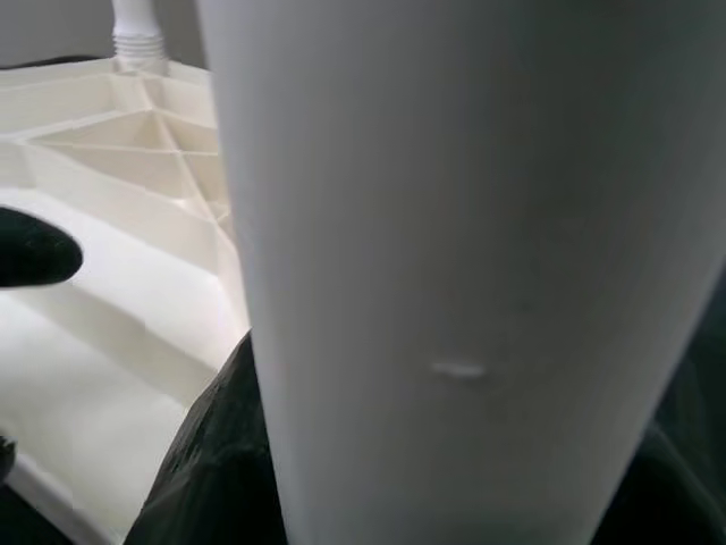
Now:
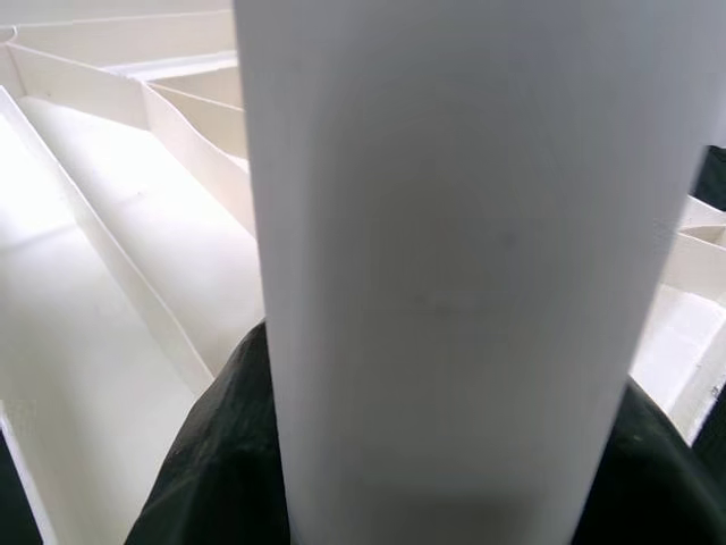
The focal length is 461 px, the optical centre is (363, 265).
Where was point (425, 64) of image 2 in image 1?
out of view
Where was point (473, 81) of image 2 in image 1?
out of view
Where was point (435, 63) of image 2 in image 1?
out of view
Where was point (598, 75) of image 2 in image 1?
out of view
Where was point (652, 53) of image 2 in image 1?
out of view
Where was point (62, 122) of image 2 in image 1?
out of view
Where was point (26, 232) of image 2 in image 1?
out of view
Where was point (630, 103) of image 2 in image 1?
out of view
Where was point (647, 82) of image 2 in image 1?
out of view
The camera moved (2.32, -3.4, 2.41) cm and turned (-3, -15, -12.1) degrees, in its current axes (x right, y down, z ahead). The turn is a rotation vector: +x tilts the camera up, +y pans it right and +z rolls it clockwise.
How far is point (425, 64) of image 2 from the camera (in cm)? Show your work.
Same point in image 1: out of view, so can't triangulate
Estimated depth ≈ 4.5 cm
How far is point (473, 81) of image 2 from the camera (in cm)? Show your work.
Same point in image 1: out of view, so can't triangulate
Estimated depth ≈ 4.5 cm
